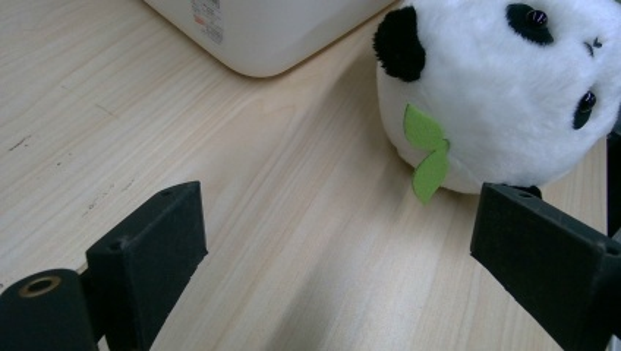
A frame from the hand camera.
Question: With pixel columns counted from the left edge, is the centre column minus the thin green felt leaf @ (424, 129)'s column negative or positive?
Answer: negative

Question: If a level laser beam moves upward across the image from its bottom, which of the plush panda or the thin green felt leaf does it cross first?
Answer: the thin green felt leaf

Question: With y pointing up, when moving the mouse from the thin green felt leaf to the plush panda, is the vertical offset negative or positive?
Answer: positive

